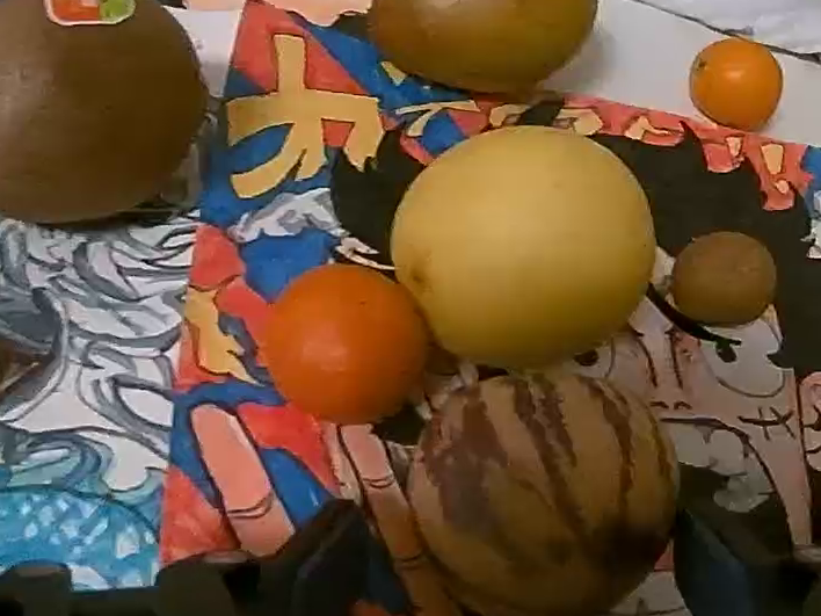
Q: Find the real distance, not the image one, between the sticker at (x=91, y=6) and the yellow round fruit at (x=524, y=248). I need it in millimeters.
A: Approx. 108 millimeters
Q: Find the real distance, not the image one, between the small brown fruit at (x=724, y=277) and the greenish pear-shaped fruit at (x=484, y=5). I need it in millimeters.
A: Approx. 102 millimeters
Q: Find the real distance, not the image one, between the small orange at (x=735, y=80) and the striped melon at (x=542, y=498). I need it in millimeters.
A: Approx. 207 millimeters
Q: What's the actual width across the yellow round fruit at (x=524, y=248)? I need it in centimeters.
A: Approx. 5.5 centimeters
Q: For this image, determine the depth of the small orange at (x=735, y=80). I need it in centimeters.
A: Approx. 29.8 centimeters
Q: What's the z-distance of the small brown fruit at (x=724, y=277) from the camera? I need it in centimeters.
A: Approx. 22.8 centimeters
